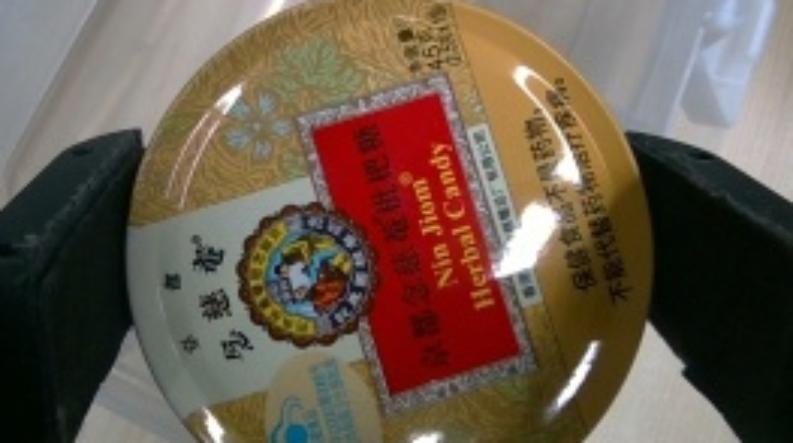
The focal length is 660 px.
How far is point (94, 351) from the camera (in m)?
0.077
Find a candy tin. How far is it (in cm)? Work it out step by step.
Location: (390, 230)
Edges: (131, 239), (649, 239)
Size in pixels = 649 - 131 = 518 px
True size ≈ 6.5 cm
Depth = focal length · true size / size in pixels = 660 · 6.5 / 518 = 8.3 cm
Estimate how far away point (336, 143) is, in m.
0.081
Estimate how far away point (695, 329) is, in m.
0.082
